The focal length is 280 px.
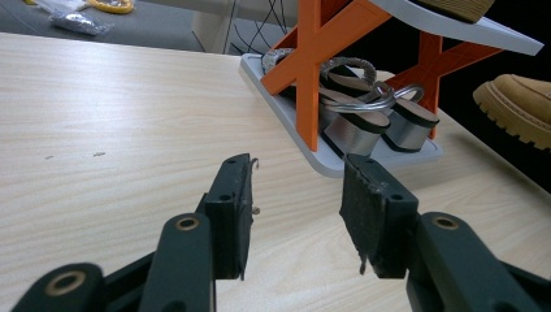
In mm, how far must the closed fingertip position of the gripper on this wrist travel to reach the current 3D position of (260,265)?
116

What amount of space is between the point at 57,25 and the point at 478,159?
2.004 meters

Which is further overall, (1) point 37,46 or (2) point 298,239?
(1) point 37,46

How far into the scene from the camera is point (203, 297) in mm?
49

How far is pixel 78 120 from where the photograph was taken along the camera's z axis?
250mm

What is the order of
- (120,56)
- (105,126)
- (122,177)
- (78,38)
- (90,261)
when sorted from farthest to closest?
(78,38) > (120,56) > (105,126) > (122,177) > (90,261)

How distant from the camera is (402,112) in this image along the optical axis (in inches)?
14.00

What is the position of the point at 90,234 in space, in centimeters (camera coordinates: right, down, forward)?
(-12.0, 5.1, 18.2)

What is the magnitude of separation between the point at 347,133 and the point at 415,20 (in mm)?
127

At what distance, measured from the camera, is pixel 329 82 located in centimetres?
44.5

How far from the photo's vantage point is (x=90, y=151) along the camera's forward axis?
0.229 meters

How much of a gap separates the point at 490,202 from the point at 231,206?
16.97 inches

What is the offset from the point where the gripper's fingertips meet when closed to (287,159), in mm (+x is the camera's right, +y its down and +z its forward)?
(4, -4, 189)

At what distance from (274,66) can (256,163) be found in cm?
15.8

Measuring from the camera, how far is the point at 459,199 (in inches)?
14.00

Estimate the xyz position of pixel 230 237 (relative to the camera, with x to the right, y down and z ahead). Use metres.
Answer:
(-0.012, 0.022, 0.075)

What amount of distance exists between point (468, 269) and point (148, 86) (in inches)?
13.30

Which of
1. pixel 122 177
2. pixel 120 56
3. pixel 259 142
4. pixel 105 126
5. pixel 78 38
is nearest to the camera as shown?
pixel 122 177

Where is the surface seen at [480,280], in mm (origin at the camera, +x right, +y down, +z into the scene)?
(37, 22, 51)

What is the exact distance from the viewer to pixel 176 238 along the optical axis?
0.064 meters

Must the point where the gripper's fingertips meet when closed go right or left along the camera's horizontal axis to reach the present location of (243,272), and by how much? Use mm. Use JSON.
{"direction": "left", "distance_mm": 19}

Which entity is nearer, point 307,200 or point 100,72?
point 307,200

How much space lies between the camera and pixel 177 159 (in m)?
0.252

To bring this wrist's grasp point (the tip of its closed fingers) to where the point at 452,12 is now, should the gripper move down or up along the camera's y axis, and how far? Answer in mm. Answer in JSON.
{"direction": "up", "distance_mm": 114}

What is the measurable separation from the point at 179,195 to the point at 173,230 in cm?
16.7

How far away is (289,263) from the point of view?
0.212 m

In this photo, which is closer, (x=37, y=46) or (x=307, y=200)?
(x=307, y=200)
